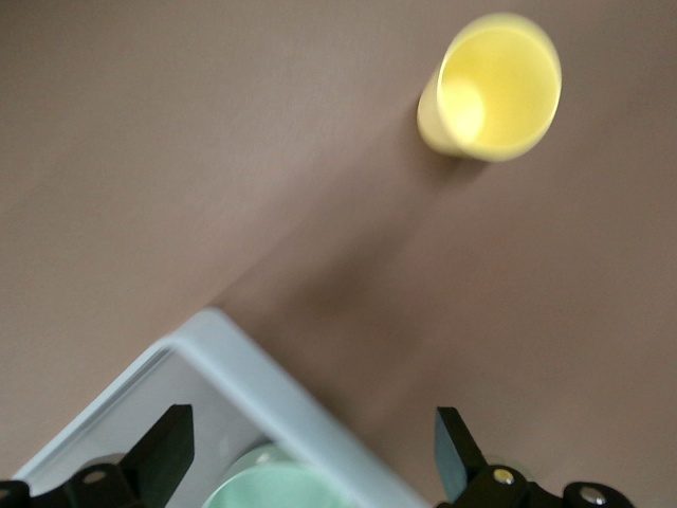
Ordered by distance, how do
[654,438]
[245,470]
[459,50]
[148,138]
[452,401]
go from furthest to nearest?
[654,438], [452,401], [245,470], [148,138], [459,50]

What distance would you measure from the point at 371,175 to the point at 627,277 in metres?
0.24

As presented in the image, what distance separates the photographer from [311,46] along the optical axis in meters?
0.29

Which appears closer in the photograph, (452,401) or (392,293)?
(392,293)

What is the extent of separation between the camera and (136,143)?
0.969 ft

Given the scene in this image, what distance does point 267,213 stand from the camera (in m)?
0.31

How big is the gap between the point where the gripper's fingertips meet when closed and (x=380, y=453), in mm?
232

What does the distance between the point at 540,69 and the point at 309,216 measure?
18.4 cm

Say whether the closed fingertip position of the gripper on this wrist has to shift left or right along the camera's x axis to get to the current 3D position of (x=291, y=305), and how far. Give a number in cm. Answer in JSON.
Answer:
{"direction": "left", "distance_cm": 3.0}

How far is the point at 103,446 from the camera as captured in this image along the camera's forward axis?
334mm

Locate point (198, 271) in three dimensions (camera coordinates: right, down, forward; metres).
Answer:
(-0.111, 0.010, 0.317)

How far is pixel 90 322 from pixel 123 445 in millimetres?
107

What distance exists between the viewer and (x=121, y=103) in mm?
289

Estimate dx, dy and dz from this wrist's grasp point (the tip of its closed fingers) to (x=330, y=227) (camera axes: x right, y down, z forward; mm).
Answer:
(2, -87, 156)

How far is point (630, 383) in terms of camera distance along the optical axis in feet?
1.23

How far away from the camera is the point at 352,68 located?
0.30 metres

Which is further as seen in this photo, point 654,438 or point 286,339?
point 654,438

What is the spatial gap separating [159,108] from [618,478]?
0.52 m

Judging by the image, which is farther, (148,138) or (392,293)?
(392,293)

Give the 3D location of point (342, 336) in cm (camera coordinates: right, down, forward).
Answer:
(0.0, 6.4, 33.9)

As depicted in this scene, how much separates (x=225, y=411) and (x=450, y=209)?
0.811 feet

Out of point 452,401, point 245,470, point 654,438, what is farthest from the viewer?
point 654,438

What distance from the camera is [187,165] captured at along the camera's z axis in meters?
0.30

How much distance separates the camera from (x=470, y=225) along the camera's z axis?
1.087ft

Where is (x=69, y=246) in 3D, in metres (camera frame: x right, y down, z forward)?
(-0.204, -0.009, 0.304)

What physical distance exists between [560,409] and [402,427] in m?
0.15

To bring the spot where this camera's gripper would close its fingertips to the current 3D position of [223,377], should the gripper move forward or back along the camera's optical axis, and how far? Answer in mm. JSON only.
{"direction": "forward", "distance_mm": 64}
